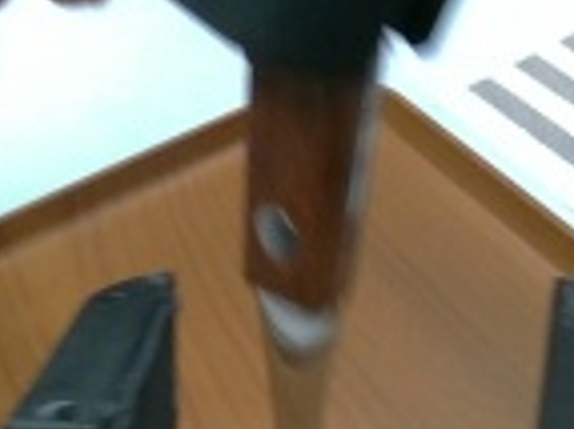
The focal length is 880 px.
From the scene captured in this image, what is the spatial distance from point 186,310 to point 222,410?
0.043m

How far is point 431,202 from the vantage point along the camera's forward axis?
0.958 feet

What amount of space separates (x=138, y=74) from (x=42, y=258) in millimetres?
121

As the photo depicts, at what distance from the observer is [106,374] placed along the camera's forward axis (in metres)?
0.077

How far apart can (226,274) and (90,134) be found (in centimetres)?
11.5

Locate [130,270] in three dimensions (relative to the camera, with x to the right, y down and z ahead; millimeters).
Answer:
(-52, 19, 292)

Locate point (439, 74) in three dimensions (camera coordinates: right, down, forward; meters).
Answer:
(0.061, -0.056, 0.354)

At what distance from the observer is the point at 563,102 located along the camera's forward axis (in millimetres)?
327

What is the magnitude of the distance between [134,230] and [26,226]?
0.129ft

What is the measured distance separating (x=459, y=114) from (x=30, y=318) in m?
0.173

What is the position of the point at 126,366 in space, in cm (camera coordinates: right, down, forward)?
(-1.5, 1.4, 7.9)

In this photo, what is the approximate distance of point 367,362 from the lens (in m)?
0.246

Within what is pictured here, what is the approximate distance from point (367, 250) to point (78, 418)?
215 millimetres

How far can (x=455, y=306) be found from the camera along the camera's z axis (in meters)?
0.256

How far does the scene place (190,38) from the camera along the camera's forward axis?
1.342ft

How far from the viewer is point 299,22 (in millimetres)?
83

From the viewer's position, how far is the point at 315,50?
0.085 m

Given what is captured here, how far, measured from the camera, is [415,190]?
0.977 feet
